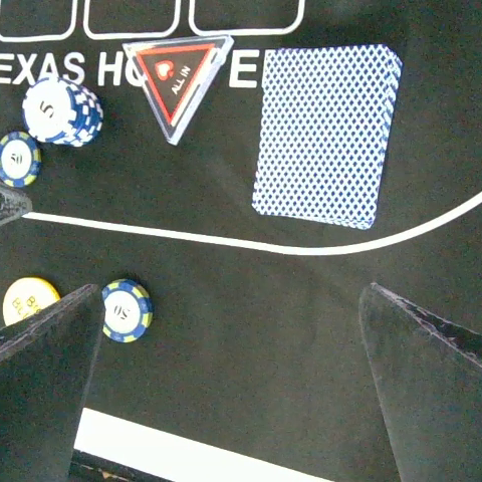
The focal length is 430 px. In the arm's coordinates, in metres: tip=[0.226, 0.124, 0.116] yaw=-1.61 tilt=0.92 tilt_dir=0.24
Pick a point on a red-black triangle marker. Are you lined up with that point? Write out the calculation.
Red-black triangle marker: pixel (179, 62)
Spot straight below the gripper: (296, 268)
Error right in the picture ≈ -0.068 m
Error up in the picture ≈ 0.125 m
Picture right, in the arm's axes = (cos(yaw), sin(yaw)) = (cos(-1.61), sin(-1.61)) = (-0.039, -0.999)
Picture up, in the arm's axes = (-sin(yaw), cos(yaw)) = (0.999, -0.039)
Move = error right × picture right + error up × picture up = -0.068 × (-0.039, -0.999) + 0.125 × (0.999, -0.039) = (0.128, 0.063) m
Target = tip + move = (0.226, 0.124) + (0.128, 0.063) = (0.354, 0.187) m
Distance to move = √(0.128² + 0.063²) = 0.143 m
Lined up (within 0.02 m)? 0.143 ≥ 0.02, so no
